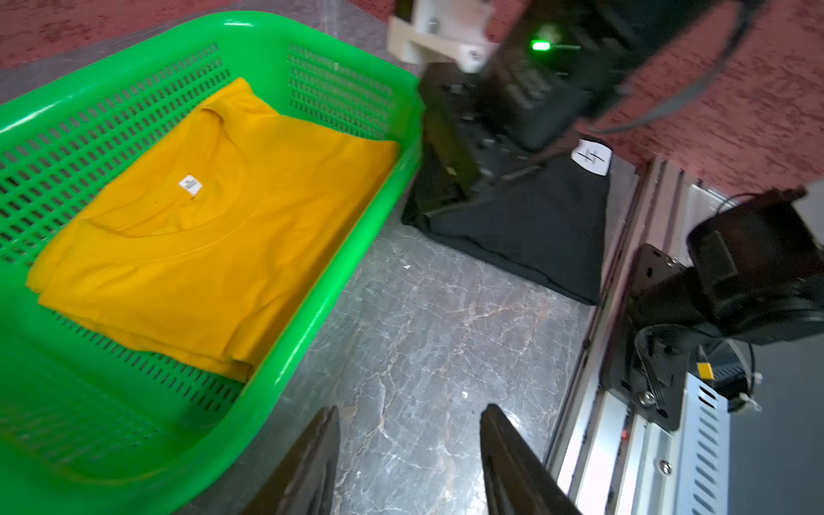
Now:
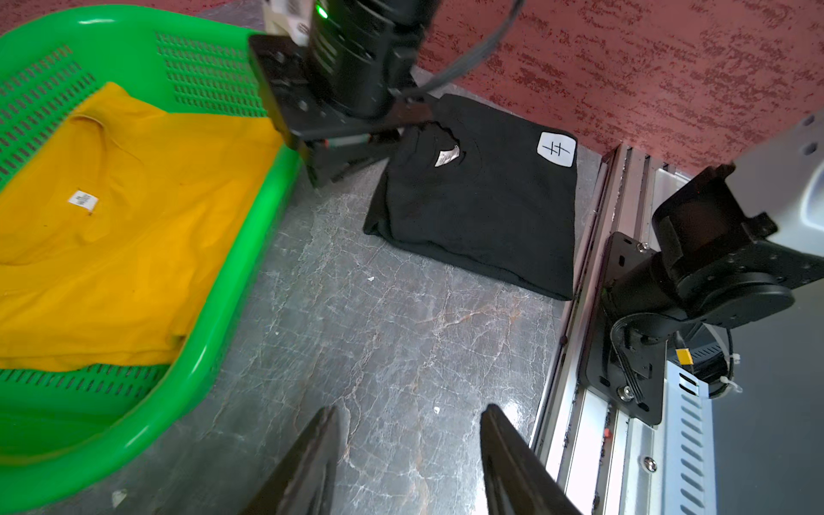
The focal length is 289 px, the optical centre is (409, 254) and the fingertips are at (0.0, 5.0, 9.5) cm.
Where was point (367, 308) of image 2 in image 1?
[403, 294]
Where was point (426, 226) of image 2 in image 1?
[464, 222]
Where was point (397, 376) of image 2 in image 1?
[429, 359]
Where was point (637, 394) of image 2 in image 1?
[658, 400]
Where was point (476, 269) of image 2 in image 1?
[507, 267]
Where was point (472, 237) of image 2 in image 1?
[506, 237]
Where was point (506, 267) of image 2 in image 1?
[537, 267]
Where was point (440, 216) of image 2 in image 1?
[478, 213]
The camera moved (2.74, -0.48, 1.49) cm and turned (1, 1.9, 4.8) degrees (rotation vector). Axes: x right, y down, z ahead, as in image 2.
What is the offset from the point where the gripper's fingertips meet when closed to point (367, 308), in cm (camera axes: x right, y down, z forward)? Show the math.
Same point in image 1: (403, 294)
Lens distortion: small
Without the rotation = (403, 294) rotated by (-1, -1.9, -4.8) degrees = (397, 300)
Parallax in x = 397 - 367 = 30 px
Pixels from centre = 397 - 409 = -12 px
Depth = (focal length * move right - pixels from centre * move ahead) / parallax = (289 * 2.74 - (-12) * 1.49) / 30 = (791.86 - (-17.88)) / 30 = 809.74 / 30 = 27.0 cm
Right of the camera ≈ -3.9 cm
Down from the camera ≈ 4.7 cm
From the fingertips = (right, down, depth) - fingertips = (-3.9, 4.7, 27.0) - (0.0, 5.0, 9.5) = (-3.9, -0.3, 17.5) cm
Between the fingers? no
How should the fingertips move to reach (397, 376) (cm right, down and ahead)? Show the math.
Same point in image 1: (429, 359)
Lens distortion: small
Without the rotation = (429, 359) rotated by (-1, -1.9, -4.8) degrees = (428, 363)
Parallax in x = 428 - 397 = 31 px
Pixels from centre = 428 - 409 = 19 px
Depth = (focal length * move right - pixels from centre * move ahead) / parallax = (289 * 2.74 - 19 * 1.49) / 31 = (791.86 - 28.31) / 31 = 763.55 / 31 = 24.6 cm
Right of the camera ≈ -1.0 cm
Down from the camera ≈ 9.7 cm
From the fingertips = (right, down, depth) - fingertips = (-1.0, 9.7, 24.6) - (0.0, 5.0, 9.5) = (-1.0, 4.7, 15.1) cm
Between the fingers? no
